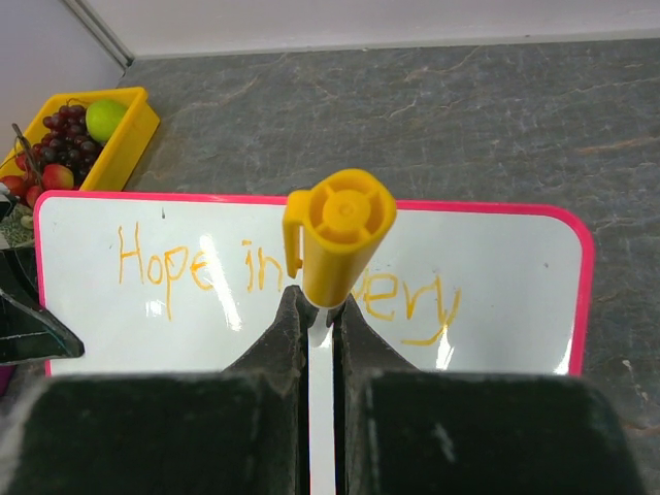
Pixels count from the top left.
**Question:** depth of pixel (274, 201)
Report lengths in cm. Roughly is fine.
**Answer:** 27 cm.

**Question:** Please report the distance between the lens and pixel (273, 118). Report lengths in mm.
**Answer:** 598 mm.

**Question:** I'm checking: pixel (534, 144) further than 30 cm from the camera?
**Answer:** Yes.

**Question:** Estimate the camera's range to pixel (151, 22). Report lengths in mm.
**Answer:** 759 mm.

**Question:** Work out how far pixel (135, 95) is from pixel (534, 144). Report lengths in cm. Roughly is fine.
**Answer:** 59 cm.

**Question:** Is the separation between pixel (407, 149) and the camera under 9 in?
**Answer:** No.

